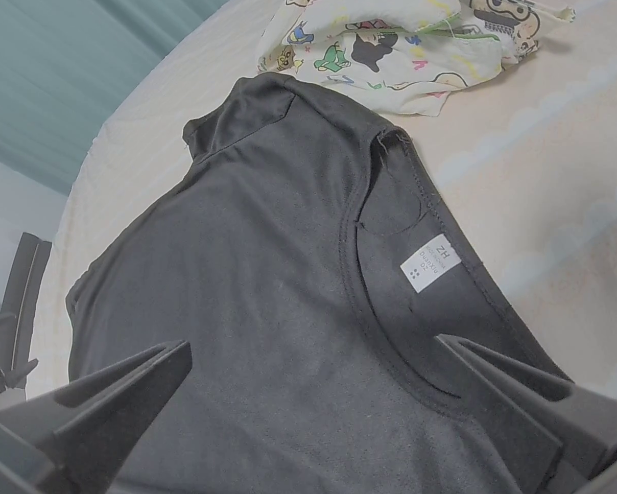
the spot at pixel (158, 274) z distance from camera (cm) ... 28.4
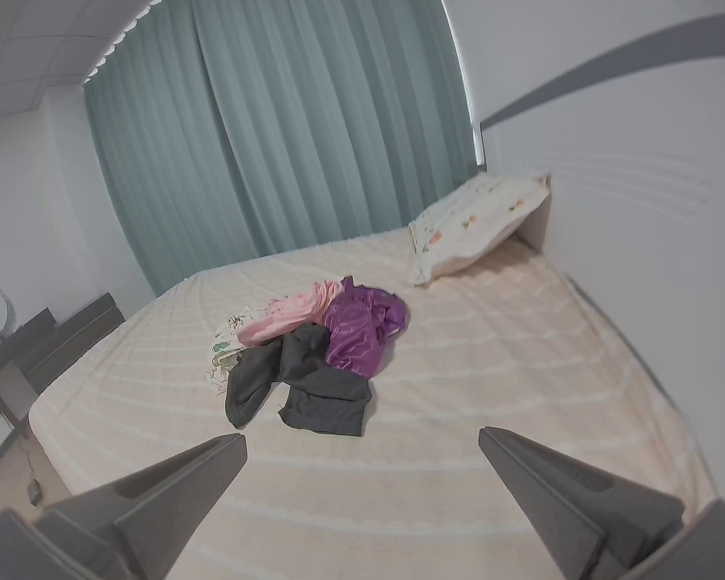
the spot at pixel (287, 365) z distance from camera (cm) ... 43.4
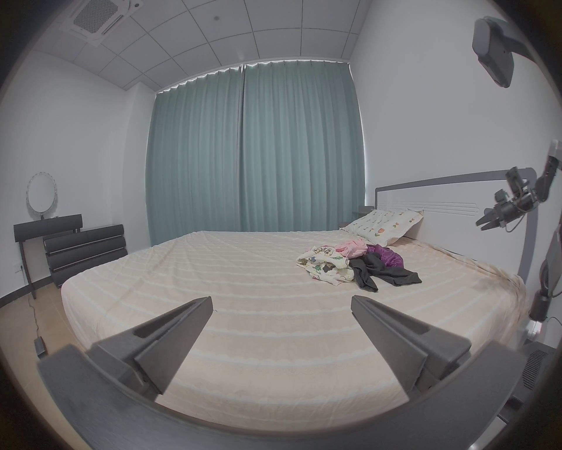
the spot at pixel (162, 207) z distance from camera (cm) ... 204.8
